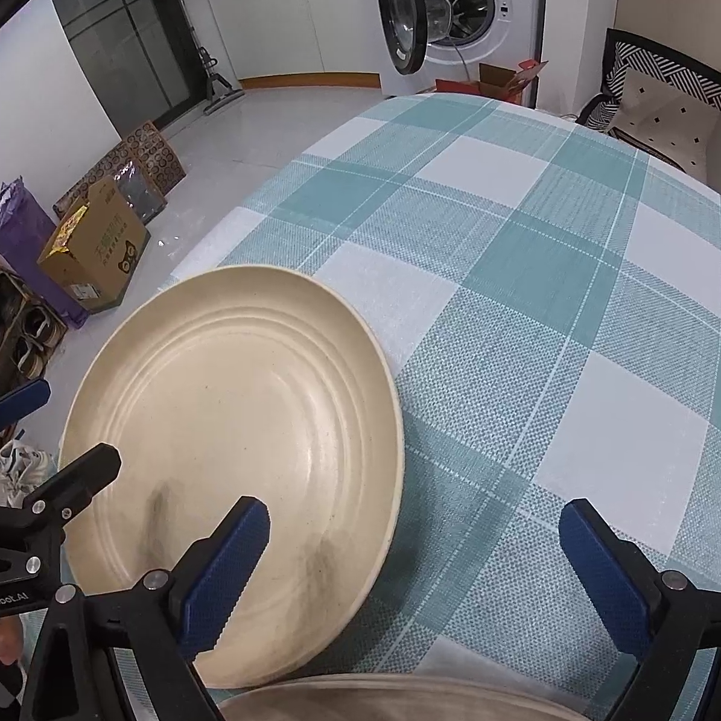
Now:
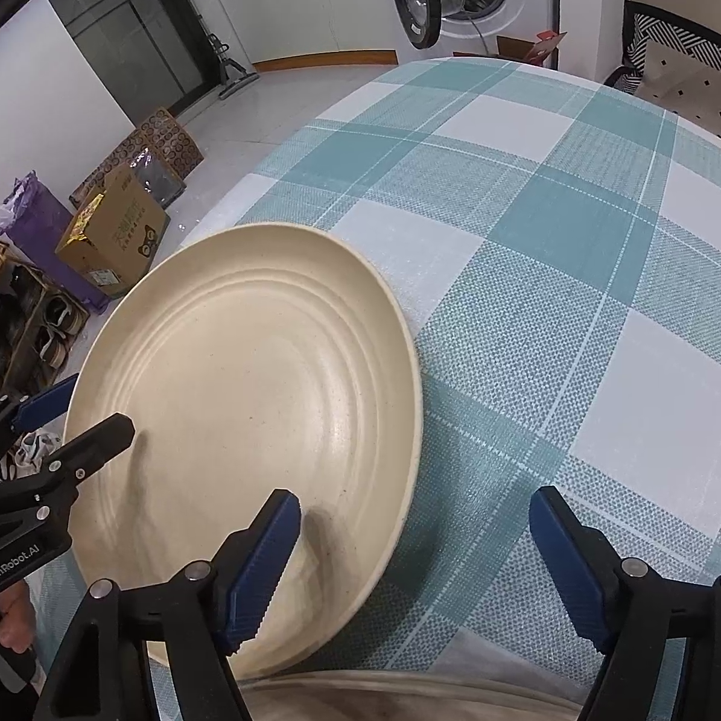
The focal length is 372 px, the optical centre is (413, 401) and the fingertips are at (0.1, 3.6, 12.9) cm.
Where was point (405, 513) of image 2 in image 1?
[391, 535]
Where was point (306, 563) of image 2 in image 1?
[300, 580]
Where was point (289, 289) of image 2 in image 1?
[276, 327]
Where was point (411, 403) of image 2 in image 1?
[394, 436]
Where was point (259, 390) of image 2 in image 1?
[253, 422]
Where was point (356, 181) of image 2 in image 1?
[341, 222]
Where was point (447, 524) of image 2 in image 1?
[425, 545]
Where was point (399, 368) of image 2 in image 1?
[381, 405]
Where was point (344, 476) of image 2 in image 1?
[333, 502]
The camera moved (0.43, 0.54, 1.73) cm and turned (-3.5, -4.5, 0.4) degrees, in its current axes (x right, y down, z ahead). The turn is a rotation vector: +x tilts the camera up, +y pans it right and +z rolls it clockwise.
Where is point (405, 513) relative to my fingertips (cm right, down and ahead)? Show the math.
Match in image 1: (391, 535)
Lens distortion: small
Corrected for the turn = (391, 535) rotated by (3.5, 4.5, -0.4) degrees = (421, 510)
Shift in x = 421 − 405 = 16 px
Pixels from centre = 421 − 413 = 8 px
Depth = (focal length × move right − pixels from centre × move ahead) / shift = (372 × 0.43 − 8 × 1.73) / 16 = (159.96 − 13.84) / 16 = 146.12 / 16 = 9.1 cm
Right of the camera = (x − centre x) × depth / focal length = (405 − 413) × 9.1 / 372 = -0.2 cm
Down from the camera = (y − centre y) × depth / focal length = (513 − 401) × 9.1 / 372 = 2.7 cm
Offset = (right, down, depth) − fingertips = (-0.2, 2.7, 9.1) − (0.1, 3.6, 12.9) = (-0.3, -0.9, -3.8) cm
Is that point where the fingertips would close? maybe
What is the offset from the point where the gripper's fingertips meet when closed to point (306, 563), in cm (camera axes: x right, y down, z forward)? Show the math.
Match in image 1: (300, 580)
Lens distortion: too large to triangulate
Depth by eye ≈ 11.8 cm
Right of the camera ≈ -3.7 cm
Down from the camera ≈ 5.7 cm
Offset = (right, down, depth) − fingertips = (-3.7, 5.7, 11.8) − (0.1, 3.6, 12.9) = (-3.8, 2.1, -1.1) cm
Is that point where the fingertips would close? maybe
